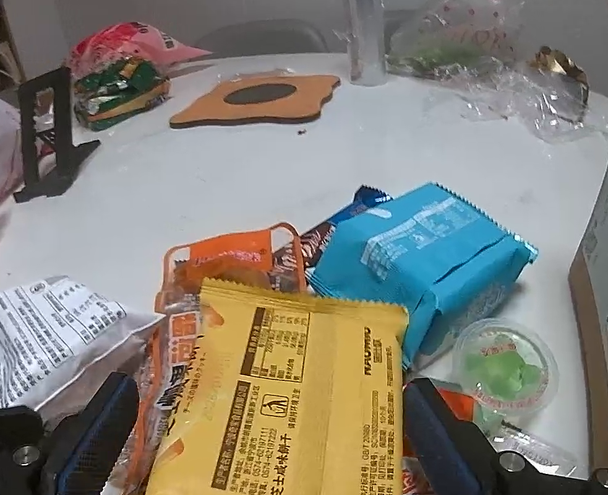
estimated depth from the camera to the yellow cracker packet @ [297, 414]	10 centimetres.
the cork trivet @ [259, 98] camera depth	45 centimetres.
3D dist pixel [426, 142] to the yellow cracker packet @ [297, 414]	30 centimetres.
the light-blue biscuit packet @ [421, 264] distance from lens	15 centimetres.
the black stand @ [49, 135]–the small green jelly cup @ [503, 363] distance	46 centimetres.
